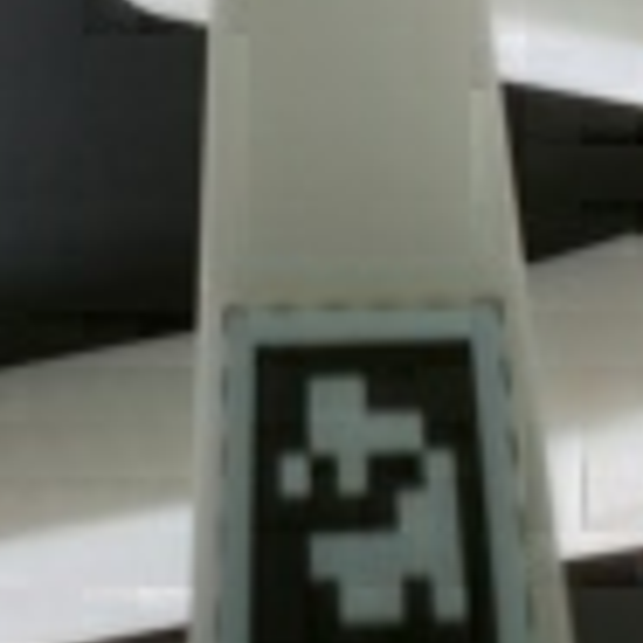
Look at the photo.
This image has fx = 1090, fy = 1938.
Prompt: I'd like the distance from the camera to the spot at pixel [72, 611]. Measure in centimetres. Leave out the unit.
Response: 22.8

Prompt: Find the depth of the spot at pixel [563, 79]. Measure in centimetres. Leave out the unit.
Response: 18.1

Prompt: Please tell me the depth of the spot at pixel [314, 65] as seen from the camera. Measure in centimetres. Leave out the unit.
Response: 10.0

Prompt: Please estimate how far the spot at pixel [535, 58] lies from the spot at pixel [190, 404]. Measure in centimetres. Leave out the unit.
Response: 8.8

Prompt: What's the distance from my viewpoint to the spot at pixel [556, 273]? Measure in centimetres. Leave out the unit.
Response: 23.1

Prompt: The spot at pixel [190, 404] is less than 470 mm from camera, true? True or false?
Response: true

